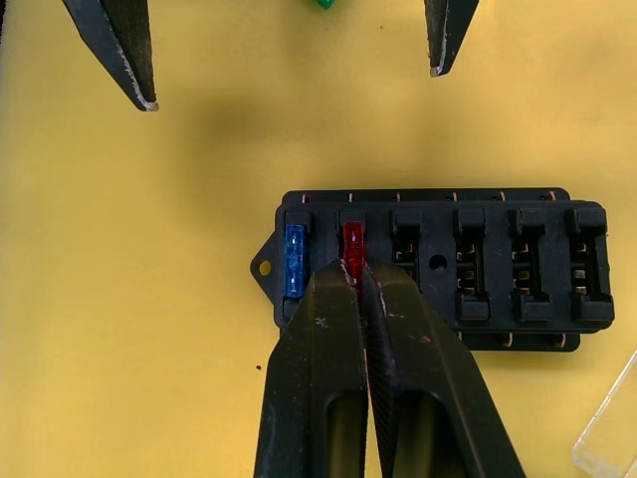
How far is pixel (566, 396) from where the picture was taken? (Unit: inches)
4.8 inches

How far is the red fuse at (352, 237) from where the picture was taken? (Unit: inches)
4.3 inches

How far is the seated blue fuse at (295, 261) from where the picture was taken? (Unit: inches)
4.4 inches

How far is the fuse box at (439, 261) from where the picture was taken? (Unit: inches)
4.3 inches

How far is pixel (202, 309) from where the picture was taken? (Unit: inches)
5.3 inches

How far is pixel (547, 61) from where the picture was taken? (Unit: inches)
5.5 inches

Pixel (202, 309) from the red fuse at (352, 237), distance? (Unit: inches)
2.4 inches

